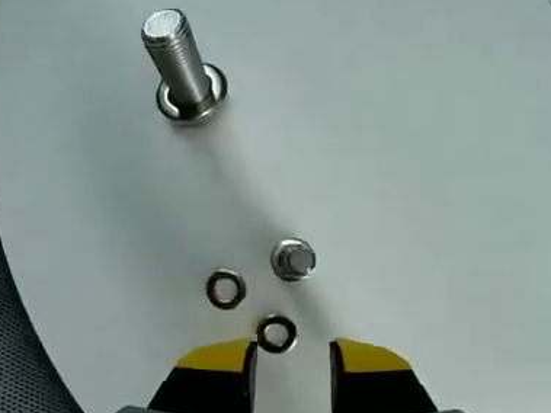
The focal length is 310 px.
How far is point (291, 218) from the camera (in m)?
0.148
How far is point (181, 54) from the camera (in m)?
0.105
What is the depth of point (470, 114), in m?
0.163
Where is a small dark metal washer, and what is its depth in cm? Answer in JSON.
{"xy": [223, 275], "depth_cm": 14.2}
